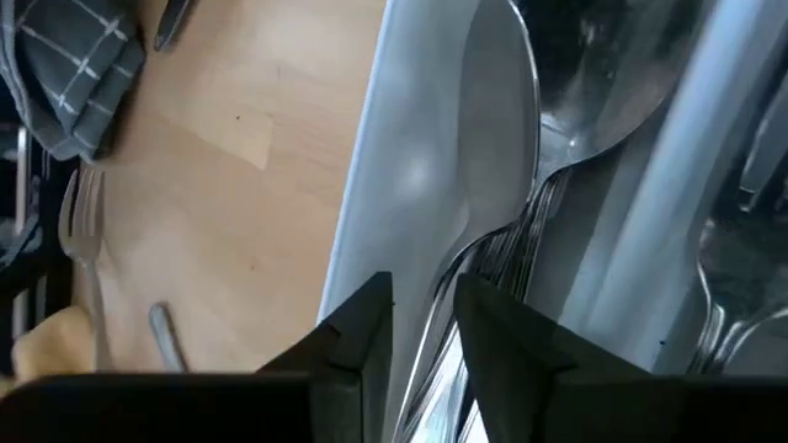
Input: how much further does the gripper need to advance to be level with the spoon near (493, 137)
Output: Something like 15 mm.
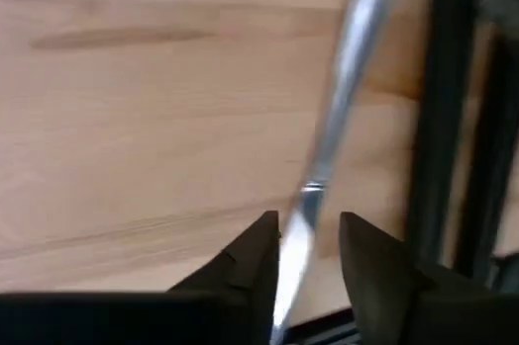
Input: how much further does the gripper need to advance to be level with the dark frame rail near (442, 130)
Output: Something like 89 mm.
